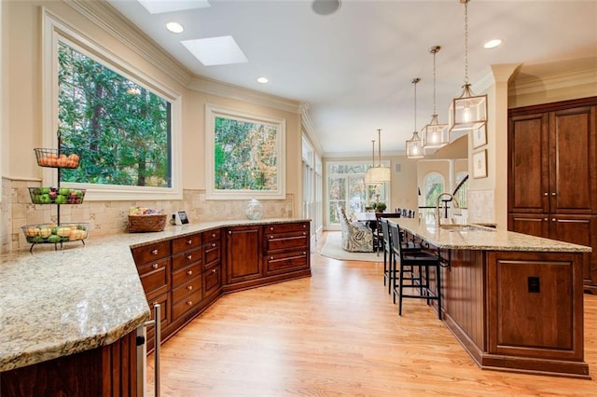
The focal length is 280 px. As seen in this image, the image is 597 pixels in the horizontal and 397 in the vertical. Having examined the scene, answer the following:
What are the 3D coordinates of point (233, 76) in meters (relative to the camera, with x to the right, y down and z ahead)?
(-0.91, -1.71, 3.92)

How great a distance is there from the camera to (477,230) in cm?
302

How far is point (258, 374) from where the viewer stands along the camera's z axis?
6.53 ft

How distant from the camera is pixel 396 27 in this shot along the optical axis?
2.77 meters

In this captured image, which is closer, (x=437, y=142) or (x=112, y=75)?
(x=112, y=75)

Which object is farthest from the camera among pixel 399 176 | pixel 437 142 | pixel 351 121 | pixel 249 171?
pixel 399 176

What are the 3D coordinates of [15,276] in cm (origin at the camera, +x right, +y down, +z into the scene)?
(-128, 35, 126)

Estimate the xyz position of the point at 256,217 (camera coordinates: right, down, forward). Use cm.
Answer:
(-65, 29, 428)

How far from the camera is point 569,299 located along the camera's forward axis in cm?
192

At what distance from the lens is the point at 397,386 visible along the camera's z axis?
1.85 meters

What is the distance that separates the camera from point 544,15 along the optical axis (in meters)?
2.60

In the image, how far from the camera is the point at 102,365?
0.73m

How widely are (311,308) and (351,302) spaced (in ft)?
1.69

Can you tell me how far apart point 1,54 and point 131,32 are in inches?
52.5

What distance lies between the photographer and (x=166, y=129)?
11.9 feet

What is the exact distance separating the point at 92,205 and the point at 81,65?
1.22m

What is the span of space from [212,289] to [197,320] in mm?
469

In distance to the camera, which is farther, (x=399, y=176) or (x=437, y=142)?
(x=399, y=176)

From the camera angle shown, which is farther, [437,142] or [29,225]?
[437,142]

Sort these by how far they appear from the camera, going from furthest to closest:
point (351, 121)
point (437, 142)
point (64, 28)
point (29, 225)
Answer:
point (351, 121) → point (437, 142) → point (64, 28) → point (29, 225)

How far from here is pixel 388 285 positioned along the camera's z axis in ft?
12.5

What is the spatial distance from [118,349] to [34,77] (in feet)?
7.41

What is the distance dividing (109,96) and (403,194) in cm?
921
